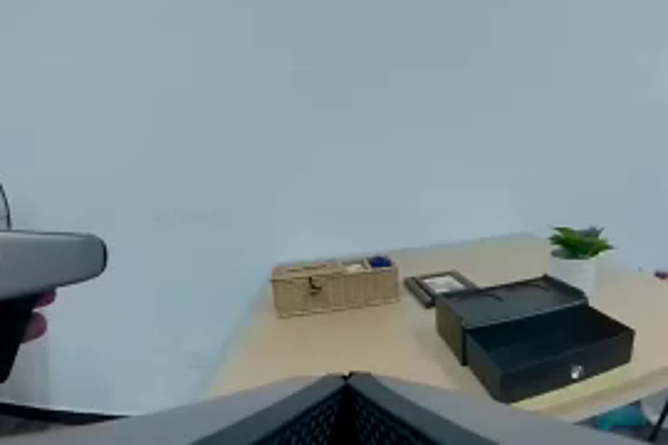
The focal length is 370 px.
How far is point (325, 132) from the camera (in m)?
1.380
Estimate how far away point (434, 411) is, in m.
0.084
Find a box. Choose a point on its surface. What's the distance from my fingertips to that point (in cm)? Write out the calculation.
Where the fingertips would meet: pixel (332, 370), depth ≈ 10.7 cm
Box: pixel (320, 285), depth ≈ 86.0 cm
Ahead = object depth - fingertip depth = 86.0 - 10.7 = 75.3 cm
Right of the fingertips ≈ -7.6 cm
Down from the fingertips ≈ 15.9 cm
Total distance = √(ahead² + right² + down²) = √(75.3² + (-7.6)² + 15.9²) = 77.3 cm
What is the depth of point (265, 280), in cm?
140.0
